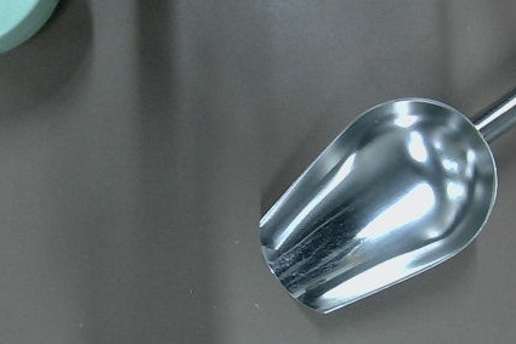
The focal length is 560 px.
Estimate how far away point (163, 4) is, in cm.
36.6
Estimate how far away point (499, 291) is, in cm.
36.0
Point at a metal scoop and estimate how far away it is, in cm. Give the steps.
Location: (397, 196)
Endpoints: (396, 100), (494, 198)
Size in the image = √((494 - 396)² + (198 - 100)²) = 139 px
Actual size ≈ 7.9 cm
Depth = focal length · actual size / size in the image = 560 · 7.9 / 139 = 31.8 cm
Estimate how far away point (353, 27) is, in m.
0.364
